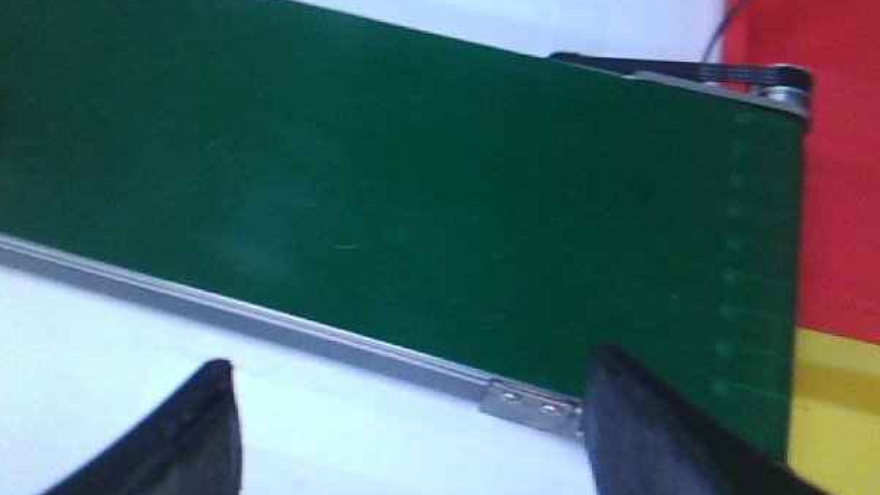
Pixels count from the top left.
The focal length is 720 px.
left or right the red tray at pixel (858, 154)	right
fingertip plane to the red tray at pixel (858, 154)	28.4 cm
